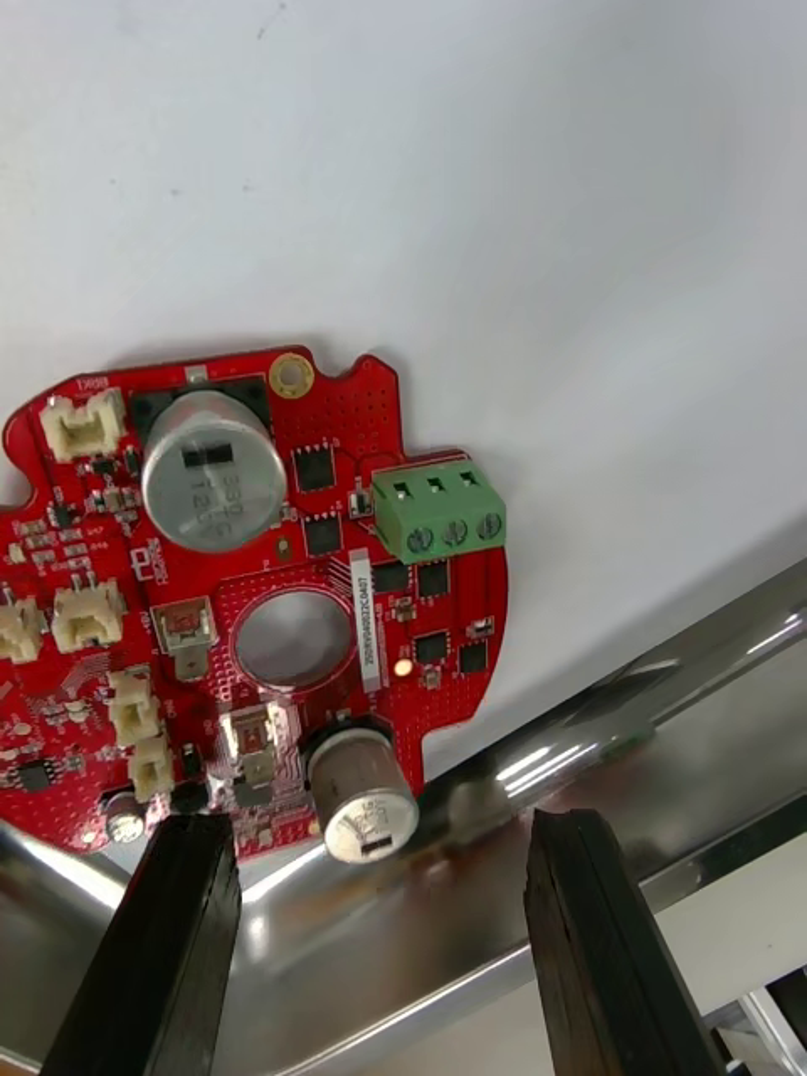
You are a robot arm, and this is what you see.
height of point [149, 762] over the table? approx. 0.017 m
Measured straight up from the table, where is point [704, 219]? approx. 0.000 m
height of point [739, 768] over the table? approx. 0.023 m
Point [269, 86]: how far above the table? approx. 0.000 m
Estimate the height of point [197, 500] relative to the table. approx. 0.026 m
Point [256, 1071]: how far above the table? approx. 0.027 m
